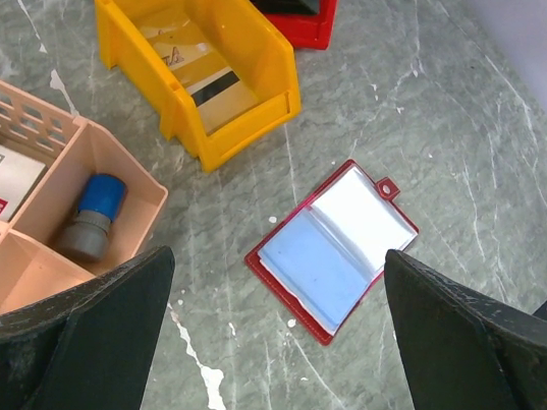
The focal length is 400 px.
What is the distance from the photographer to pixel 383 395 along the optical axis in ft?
1.140

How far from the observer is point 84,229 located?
0.941 ft

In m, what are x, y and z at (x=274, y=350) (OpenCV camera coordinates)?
(0.001, 0.122, 0.332)

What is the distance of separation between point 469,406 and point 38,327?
0.310 feet

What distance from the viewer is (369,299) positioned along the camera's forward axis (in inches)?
14.83

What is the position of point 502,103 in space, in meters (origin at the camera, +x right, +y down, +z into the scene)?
(0.326, -0.145, 0.557)

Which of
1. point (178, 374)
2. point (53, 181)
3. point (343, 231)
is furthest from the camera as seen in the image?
point (343, 231)

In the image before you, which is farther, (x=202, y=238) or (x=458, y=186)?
(x=458, y=186)

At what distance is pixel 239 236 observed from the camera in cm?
35.8

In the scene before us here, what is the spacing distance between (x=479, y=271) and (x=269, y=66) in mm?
313

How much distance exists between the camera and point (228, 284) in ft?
1.114

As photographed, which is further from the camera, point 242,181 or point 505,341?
point 242,181

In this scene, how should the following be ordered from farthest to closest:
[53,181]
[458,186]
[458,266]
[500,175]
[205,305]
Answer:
1. [500,175]
2. [458,186]
3. [458,266]
4. [205,305]
5. [53,181]

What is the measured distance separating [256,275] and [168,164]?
0.416 feet

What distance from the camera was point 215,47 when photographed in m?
0.405

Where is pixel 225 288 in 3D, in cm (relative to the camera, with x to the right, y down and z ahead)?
(-4.0, 7.1, 33.8)

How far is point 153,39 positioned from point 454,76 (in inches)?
15.70

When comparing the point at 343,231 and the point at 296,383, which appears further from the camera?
the point at 343,231

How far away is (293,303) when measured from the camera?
1.118 ft

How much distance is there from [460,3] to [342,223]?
467mm

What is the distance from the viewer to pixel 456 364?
0.316 feet

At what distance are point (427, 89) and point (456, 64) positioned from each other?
0.276 feet

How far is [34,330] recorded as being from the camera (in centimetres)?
7.3
